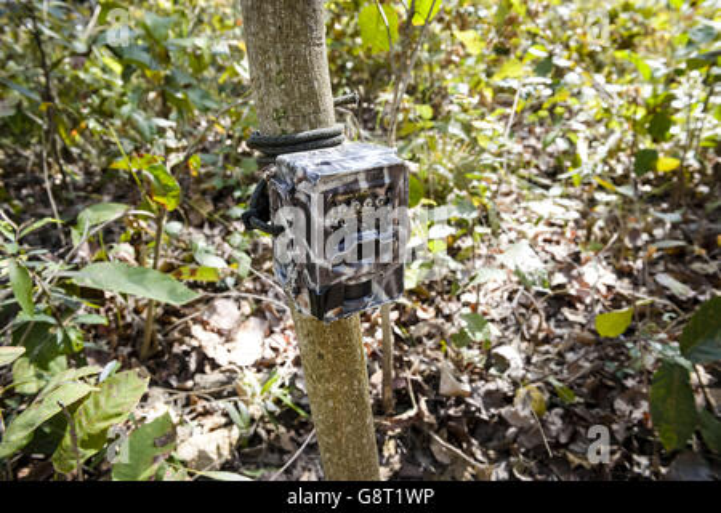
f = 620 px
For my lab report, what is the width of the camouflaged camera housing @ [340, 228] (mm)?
Around 100 mm
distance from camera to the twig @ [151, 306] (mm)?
Around 812 mm
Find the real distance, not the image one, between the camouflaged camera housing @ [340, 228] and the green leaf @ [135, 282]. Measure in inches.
Around 10.6 in
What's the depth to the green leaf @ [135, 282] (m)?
Around 0.611 m
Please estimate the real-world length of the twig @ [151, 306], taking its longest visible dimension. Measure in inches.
Around 8.4 in
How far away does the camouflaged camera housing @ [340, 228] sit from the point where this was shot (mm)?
Around 447 mm
